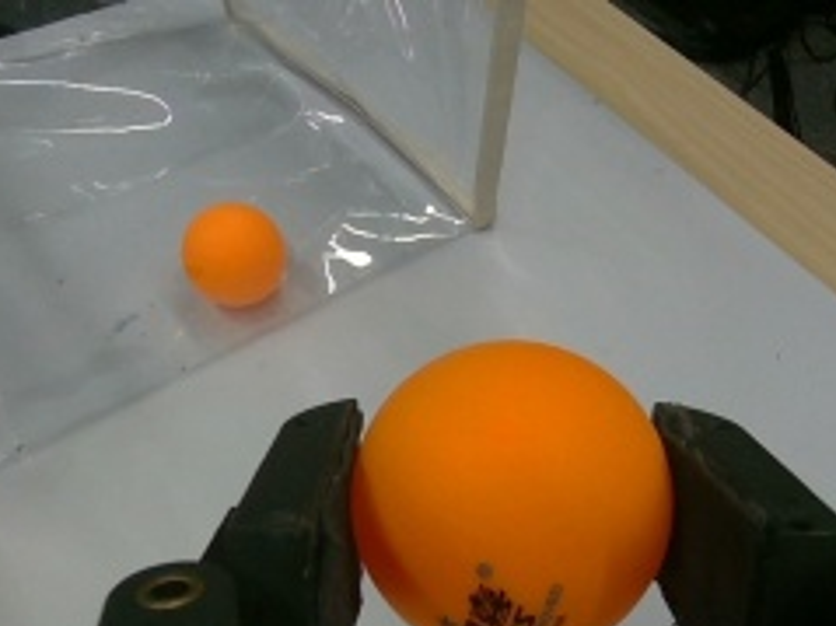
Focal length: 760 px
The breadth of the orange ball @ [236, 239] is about 38mm.
